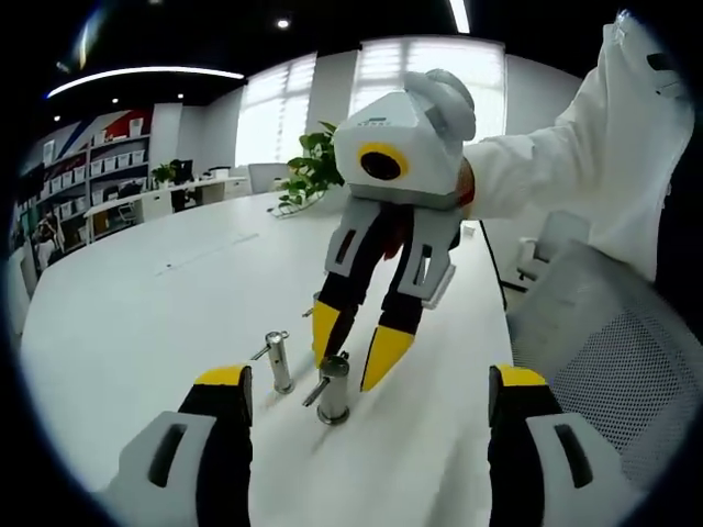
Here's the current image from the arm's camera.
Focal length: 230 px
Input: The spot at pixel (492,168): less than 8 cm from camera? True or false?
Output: False
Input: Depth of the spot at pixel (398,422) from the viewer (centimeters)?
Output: 16.3 cm
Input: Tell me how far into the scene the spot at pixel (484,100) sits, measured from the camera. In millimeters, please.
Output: 1678 mm
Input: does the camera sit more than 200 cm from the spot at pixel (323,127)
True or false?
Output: True
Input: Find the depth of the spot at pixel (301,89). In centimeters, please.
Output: 245.8 cm
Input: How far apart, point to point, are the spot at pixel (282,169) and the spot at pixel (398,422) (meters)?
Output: 1.862 m
